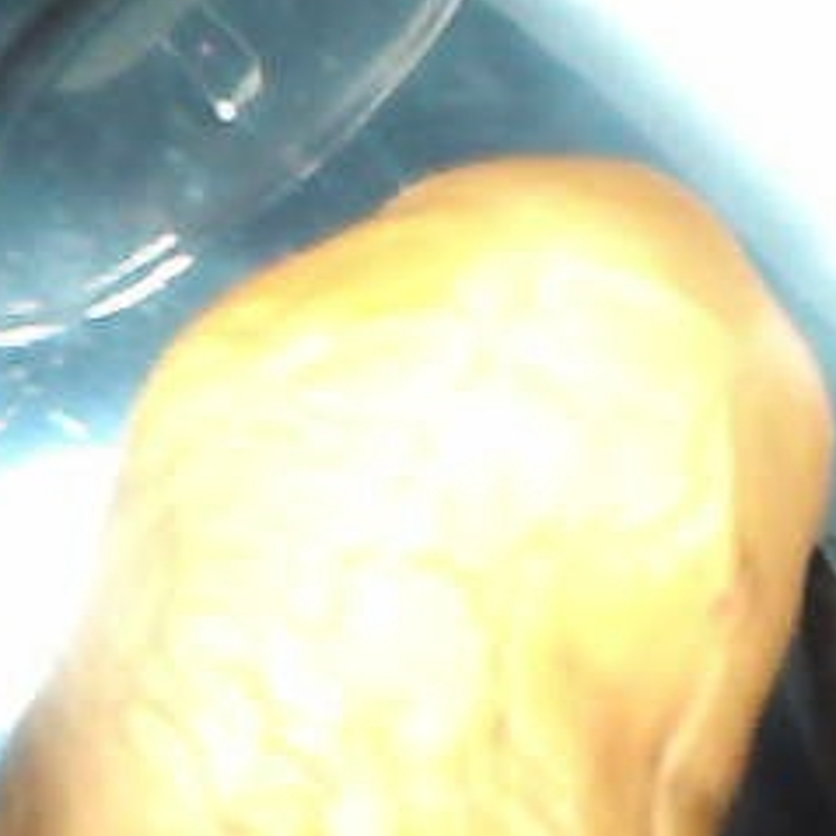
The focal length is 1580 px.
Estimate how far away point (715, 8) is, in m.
0.17
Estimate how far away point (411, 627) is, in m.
0.09
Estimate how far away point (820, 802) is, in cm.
15.2
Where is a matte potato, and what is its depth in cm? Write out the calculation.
Position in the image: (414, 645)
Edge pixels: (98, 564), (745, 743)
Apparent size = √((745 − 98)² + (743 − 564)²) = 671 px
True size ≈ 4.0 cm
Depth = focal length × true size / apparent size = 1580 × 4.0 / 671 = 9.4 cm
